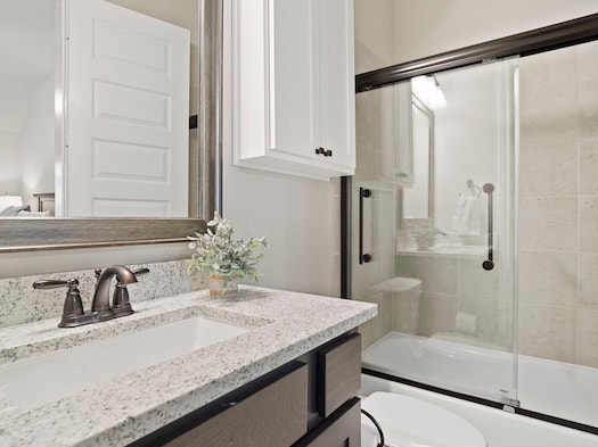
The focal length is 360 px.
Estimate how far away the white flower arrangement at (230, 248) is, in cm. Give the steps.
Edge pixels: (188, 246), (268, 246)
True span: about 23.0 cm
Apparent span = 268 - 188 = 80 px
Distance = focal length * true span / apparent span = 360 * 23.0 / 80 = 103.5 cm
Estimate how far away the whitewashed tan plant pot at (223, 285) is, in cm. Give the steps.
Edge pixels: (208, 285), (238, 285)
True span: about 8.7 cm
Apparent span = 238 - 208 = 30 px
Distance = focal length * true span / apparent span = 360 * 8.7 / 30 = 104.4 cm
